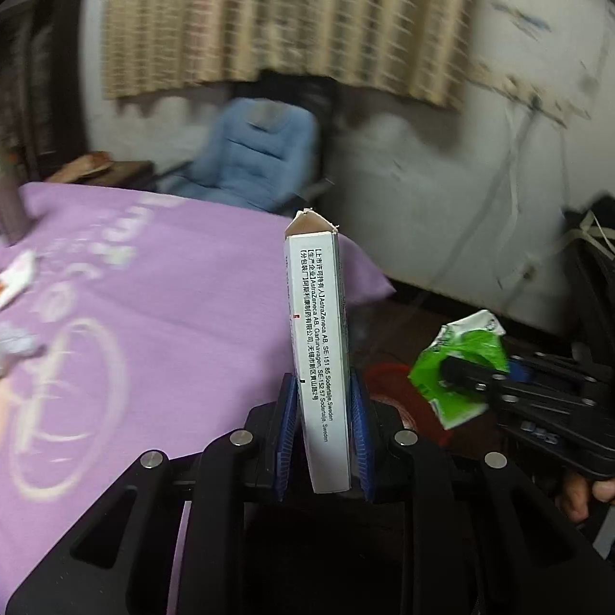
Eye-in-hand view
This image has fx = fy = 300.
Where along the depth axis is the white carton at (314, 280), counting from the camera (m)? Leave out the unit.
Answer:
0.100
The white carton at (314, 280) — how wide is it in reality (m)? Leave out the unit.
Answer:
0.018
